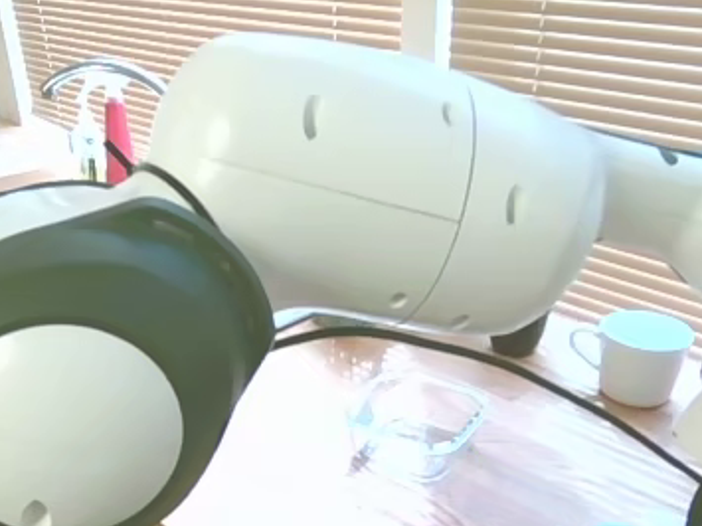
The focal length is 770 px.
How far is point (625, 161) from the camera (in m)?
0.414
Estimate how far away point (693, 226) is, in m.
0.456
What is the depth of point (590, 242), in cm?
31.3
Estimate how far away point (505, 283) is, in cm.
29.7
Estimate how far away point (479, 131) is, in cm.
27.7
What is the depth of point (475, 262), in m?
0.286
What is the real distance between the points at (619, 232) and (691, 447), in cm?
21.2
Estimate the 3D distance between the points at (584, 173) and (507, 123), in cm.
3.9
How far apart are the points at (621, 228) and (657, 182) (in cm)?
3.1
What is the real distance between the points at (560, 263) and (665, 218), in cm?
18.8
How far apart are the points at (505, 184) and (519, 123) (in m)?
0.026
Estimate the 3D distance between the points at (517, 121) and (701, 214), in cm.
21.9
